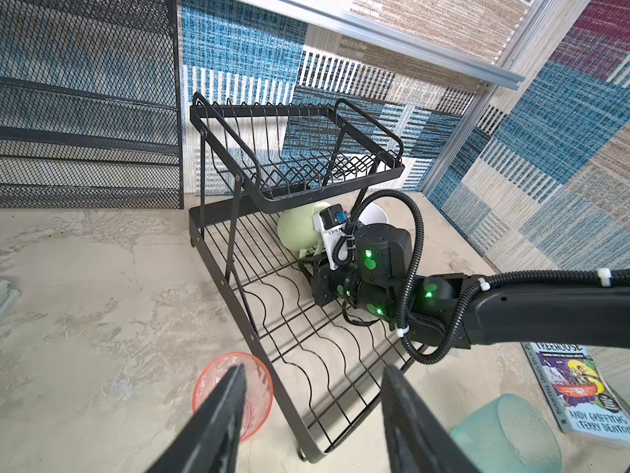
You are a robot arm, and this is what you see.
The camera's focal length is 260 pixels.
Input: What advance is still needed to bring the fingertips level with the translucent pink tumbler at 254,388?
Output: 14.6 cm.
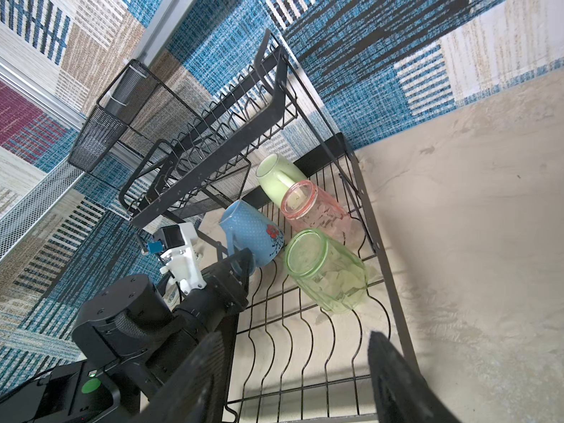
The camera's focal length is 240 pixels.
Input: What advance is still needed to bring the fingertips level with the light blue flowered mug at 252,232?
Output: 29.4 cm.
